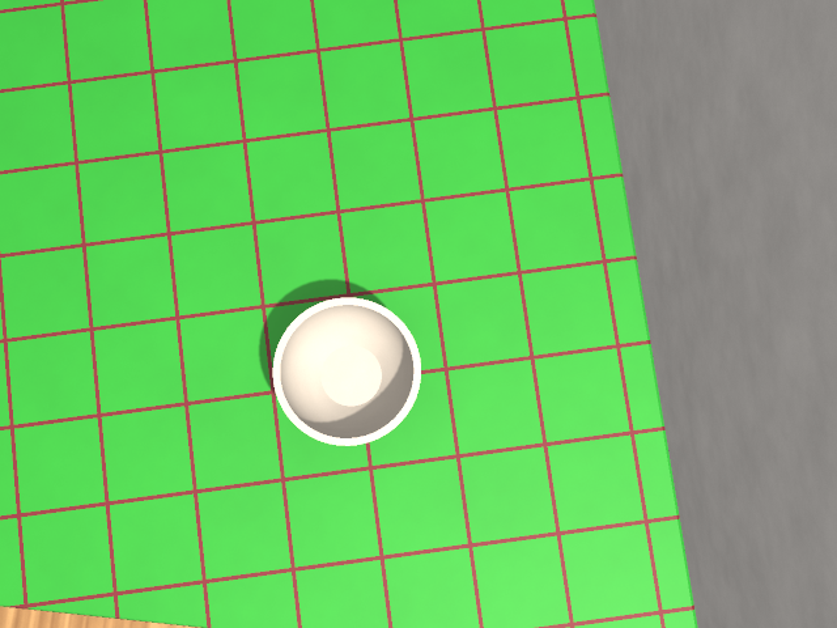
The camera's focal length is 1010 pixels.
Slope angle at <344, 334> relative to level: 43 deg
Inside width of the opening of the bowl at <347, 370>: 0.079 meters
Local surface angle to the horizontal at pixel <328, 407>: 40 deg
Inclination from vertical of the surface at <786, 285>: 0 deg
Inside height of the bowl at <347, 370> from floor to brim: 0.038 meters
